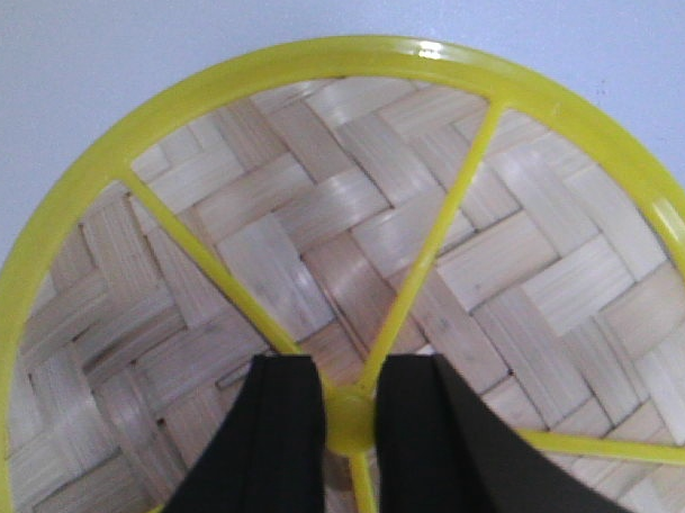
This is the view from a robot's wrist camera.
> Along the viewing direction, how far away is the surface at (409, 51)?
About 16.9 cm
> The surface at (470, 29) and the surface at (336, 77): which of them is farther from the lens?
The surface at (470, 29)
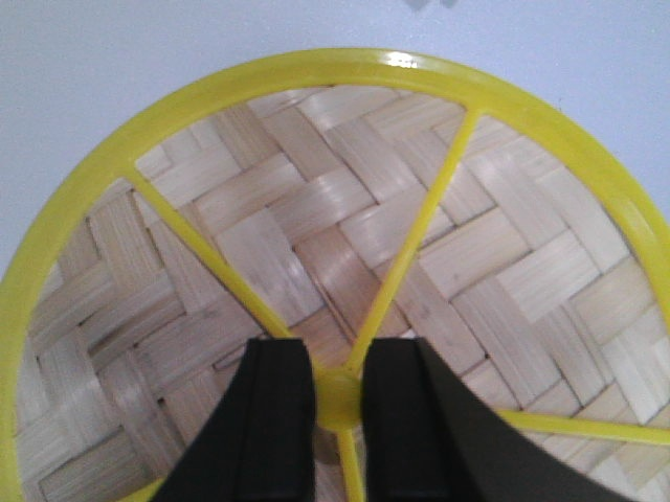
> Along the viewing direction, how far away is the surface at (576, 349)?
About 14.1 cm
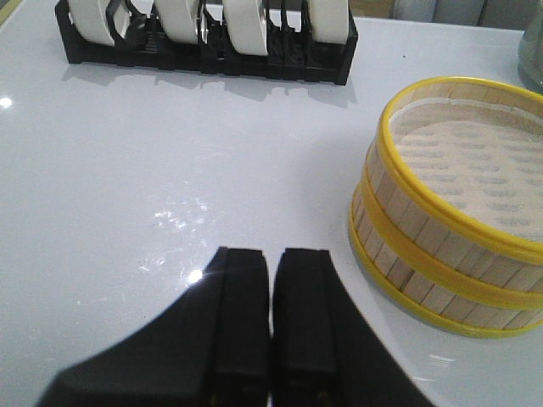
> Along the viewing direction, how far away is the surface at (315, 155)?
About 51.6 cm
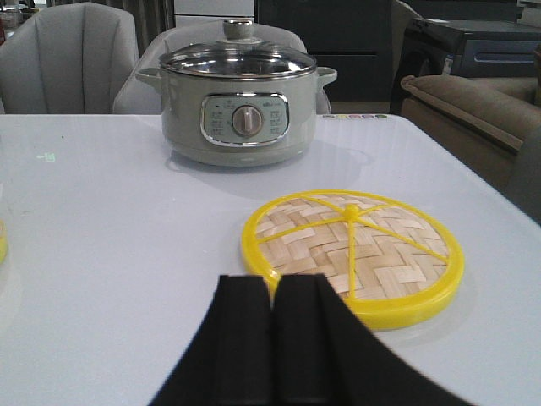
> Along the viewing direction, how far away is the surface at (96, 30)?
About 134.8 cm
